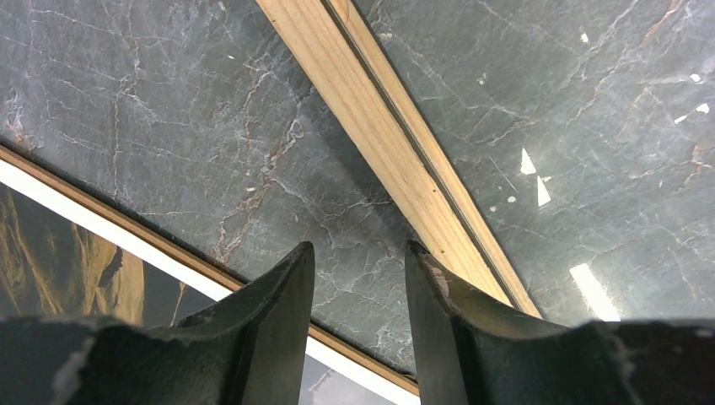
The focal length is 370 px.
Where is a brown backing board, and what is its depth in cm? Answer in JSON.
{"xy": [321, 27], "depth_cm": 11.2}
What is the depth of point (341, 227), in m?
0.151
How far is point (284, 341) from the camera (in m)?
0.090
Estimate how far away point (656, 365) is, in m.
0.031
